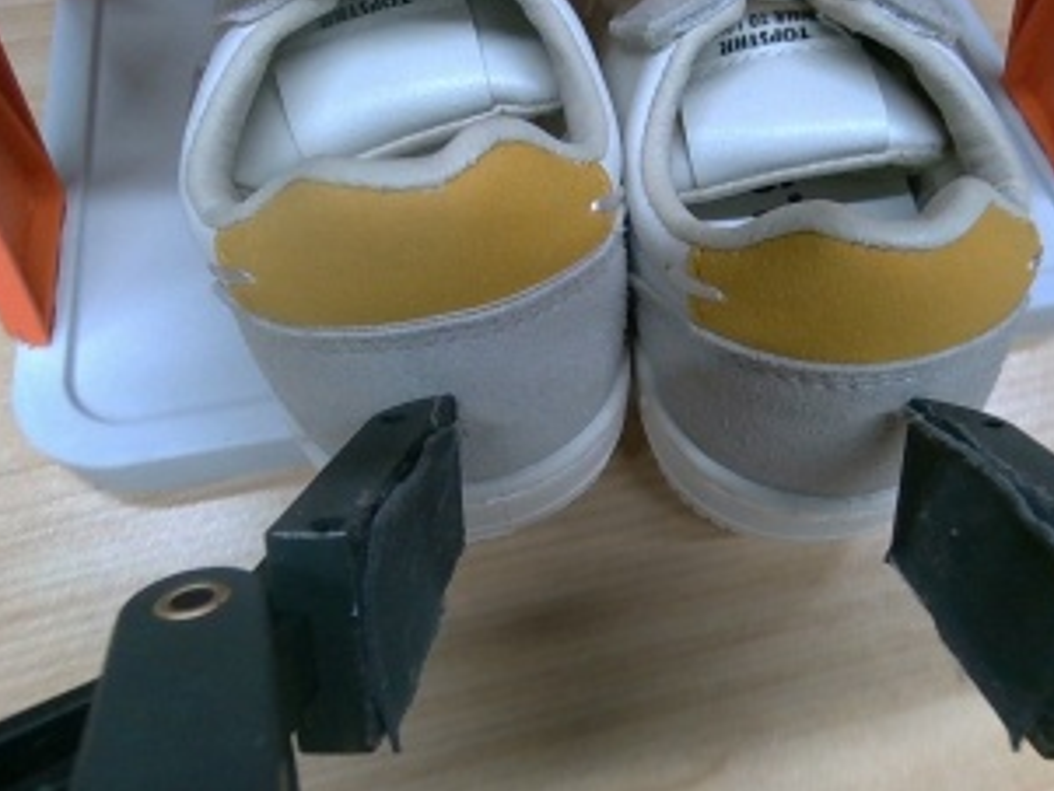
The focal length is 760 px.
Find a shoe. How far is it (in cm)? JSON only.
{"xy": [400, 250], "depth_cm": 7.7}
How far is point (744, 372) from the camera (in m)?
0.092
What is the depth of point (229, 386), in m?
0.153
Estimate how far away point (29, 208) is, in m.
0.153
